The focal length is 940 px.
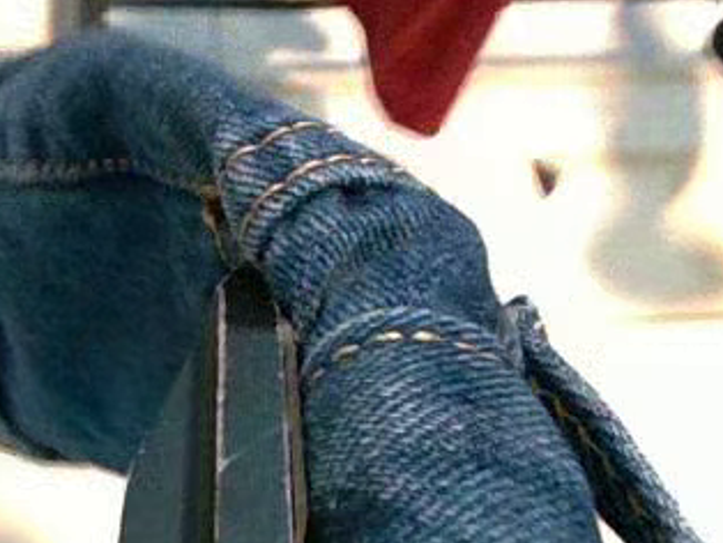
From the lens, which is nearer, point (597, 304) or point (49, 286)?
point (49, 286)

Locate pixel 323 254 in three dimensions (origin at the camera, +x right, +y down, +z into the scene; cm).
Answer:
(-0.4, -0.2, 9.7)

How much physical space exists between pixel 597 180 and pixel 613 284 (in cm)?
10.3

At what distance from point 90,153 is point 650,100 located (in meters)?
0.905

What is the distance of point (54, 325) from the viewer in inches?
6.19

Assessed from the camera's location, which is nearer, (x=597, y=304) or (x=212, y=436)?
(x=212, y=436)

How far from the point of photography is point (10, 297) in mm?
160

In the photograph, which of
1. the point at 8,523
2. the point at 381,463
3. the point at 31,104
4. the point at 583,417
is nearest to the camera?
the point at 381,463

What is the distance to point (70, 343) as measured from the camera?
0.158 metres

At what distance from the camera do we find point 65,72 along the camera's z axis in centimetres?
14.1

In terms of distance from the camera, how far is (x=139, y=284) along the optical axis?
0.145 m

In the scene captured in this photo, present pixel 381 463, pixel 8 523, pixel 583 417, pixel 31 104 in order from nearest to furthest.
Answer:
pixel 381 463 < pixel 583 417 < pixel 31 104 < pixel 8 523

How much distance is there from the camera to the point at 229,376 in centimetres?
8.4

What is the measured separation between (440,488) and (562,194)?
0.856 meters

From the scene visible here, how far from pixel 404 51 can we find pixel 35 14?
0.449 m

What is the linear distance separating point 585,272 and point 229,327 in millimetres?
822

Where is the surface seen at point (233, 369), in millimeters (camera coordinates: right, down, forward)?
(-11, 9, 85)

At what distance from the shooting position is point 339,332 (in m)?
0.090

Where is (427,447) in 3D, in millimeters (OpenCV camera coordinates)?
(5, 14, 79)

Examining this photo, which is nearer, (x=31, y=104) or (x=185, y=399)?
(x=185, y=399)

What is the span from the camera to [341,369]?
8.6 cm

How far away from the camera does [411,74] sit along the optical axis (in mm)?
647
